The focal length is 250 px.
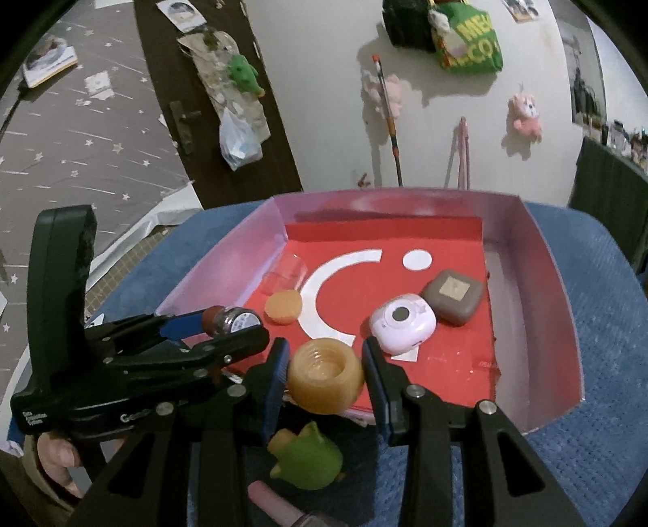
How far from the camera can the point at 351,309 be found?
23.4cm

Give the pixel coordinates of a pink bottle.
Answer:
(276,505)

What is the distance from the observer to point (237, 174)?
107.6cm

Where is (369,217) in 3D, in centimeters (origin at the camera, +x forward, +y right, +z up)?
(29.1, 5.5, 7.8)

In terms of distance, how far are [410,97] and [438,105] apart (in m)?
0.149

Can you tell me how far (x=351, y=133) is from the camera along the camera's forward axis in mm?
1246

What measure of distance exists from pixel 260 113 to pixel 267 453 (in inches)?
56.03

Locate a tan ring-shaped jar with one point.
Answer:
[326, 375]

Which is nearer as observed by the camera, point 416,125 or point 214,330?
point 214,330

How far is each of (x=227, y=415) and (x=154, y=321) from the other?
0.457 feet

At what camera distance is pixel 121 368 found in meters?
0.089

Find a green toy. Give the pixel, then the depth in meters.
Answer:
(310, 458), 0.116 meters

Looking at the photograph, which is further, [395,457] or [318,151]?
[318,151]

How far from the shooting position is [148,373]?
9.0 cm

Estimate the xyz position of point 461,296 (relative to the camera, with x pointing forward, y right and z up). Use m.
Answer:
(0.183, 0.113, -0.013)

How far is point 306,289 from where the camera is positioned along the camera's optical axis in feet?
0.887

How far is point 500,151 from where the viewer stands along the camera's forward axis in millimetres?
939

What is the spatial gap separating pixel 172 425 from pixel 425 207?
284 millimetres

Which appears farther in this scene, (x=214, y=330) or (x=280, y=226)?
(x=280, y=226)

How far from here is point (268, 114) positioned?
118.9 centimetres
